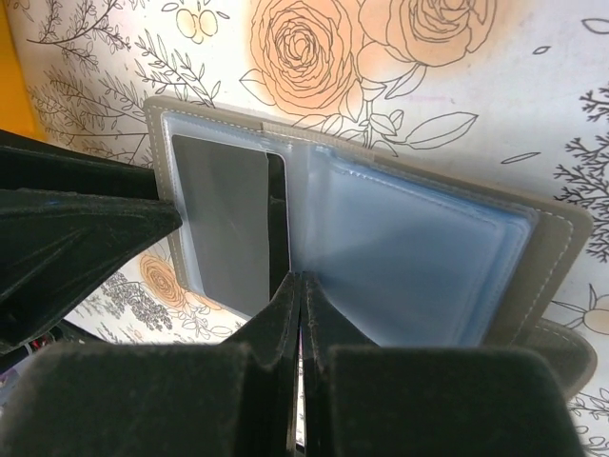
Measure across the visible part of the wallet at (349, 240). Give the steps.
True size ≈ 15.8 cm
Edges: (160, 195), (556, 289)
Size in the image = √((556 − 160)² + (289 − 195)²) = 407 px
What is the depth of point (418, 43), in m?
0.098
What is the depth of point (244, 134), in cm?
13.6
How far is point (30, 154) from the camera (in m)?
0.144
